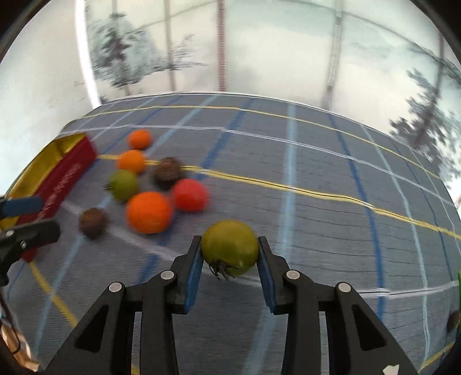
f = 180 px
Planning a pinch grasp: is the green fruit located at <229, 242> narrower than the 0.8 inches finger gap? Write 1 for yes and 0 for no. 0
Does the red tomato surpass 0.59 inches in width? Write 1 for yes and 0 for no. 1
Now find how far the green fruit located at <229, 242> is from the dark brown fruit located at <93, 220>. Round it. about 6 inches
